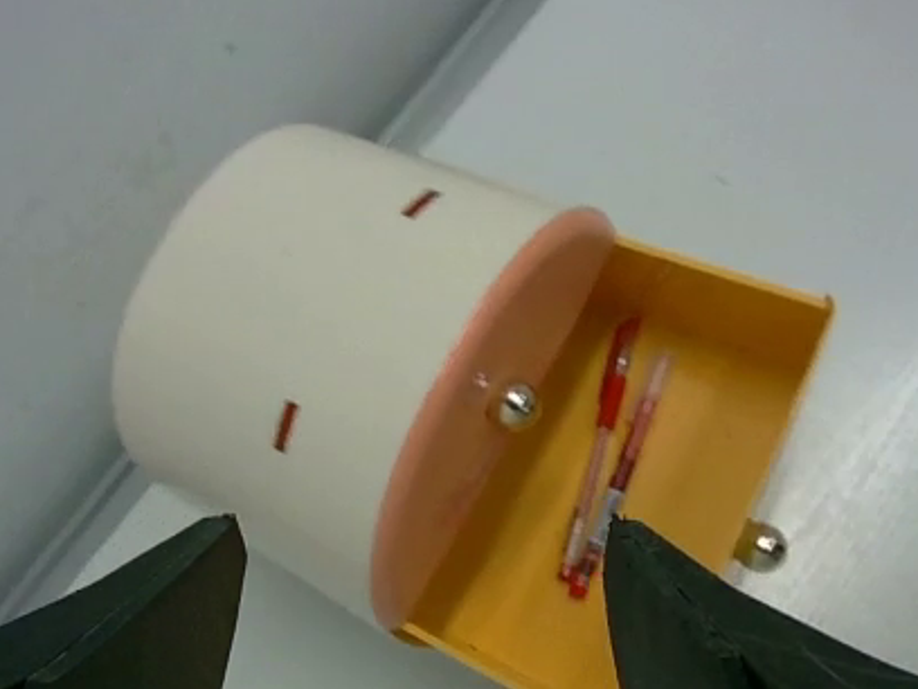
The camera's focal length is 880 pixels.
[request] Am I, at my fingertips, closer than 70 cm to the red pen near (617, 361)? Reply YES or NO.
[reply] YES
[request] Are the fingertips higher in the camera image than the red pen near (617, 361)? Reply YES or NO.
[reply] NO
